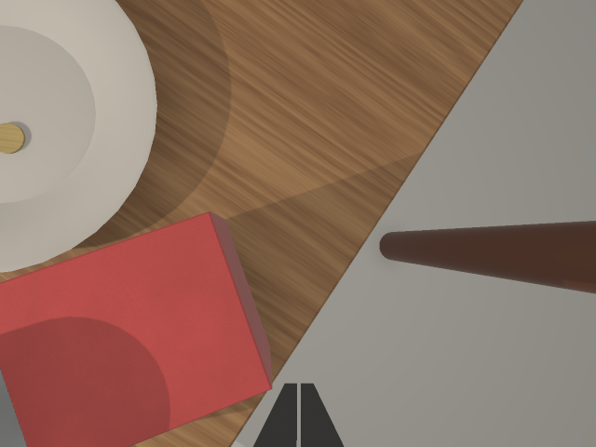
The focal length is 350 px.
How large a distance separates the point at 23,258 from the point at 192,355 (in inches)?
4.97

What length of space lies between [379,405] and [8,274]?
1.11 m

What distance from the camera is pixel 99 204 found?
0.707 ft

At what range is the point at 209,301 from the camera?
6.61 inches

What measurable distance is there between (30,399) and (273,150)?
186 mm

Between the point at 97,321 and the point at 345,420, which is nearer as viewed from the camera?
the point at 97,321

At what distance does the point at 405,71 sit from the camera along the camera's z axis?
25.6 cm

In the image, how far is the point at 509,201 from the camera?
1.17 m

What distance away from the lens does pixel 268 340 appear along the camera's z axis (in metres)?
0.24

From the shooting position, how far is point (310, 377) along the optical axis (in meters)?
1.08

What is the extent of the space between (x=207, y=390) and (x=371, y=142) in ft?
0.61

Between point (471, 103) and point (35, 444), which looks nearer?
point (35, 444)

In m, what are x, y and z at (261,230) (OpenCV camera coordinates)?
(-0.025, 0.005, 0.241)

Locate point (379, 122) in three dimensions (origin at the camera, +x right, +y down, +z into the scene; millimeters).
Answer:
(58, -72, 252)

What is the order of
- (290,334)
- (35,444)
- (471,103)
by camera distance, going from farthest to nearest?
(471,103) > (290,334) > (35,444)

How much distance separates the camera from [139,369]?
6.44 inches

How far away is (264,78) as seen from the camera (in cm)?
24.5
